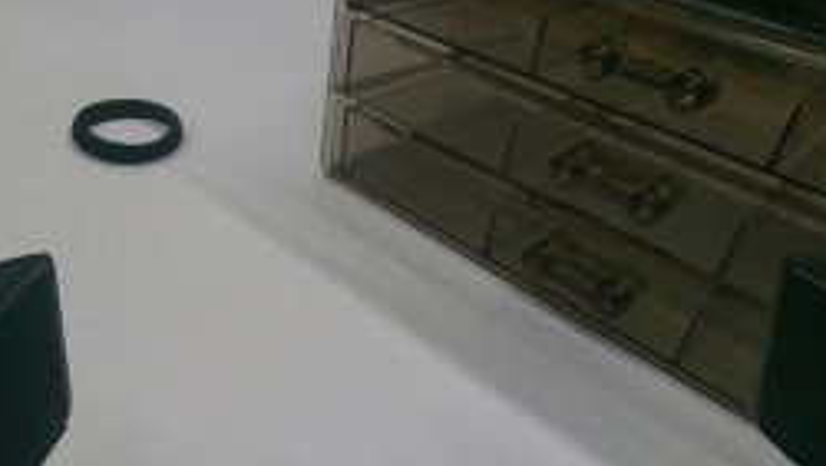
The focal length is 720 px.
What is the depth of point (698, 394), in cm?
21.3
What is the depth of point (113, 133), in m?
0.311
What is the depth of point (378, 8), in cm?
25.0
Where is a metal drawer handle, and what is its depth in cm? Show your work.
Location: (649, 196)
Edge pixels: (562, 156), (669, 210)
Size in the image = sqrt((669 - 562)**2 + (210 - 156)**2) = 120 px
Actual size ~ 3.4 cm
Depth = focal length * actual size / size in the image = 720 * 3.4 / 120 = 20.4 cm
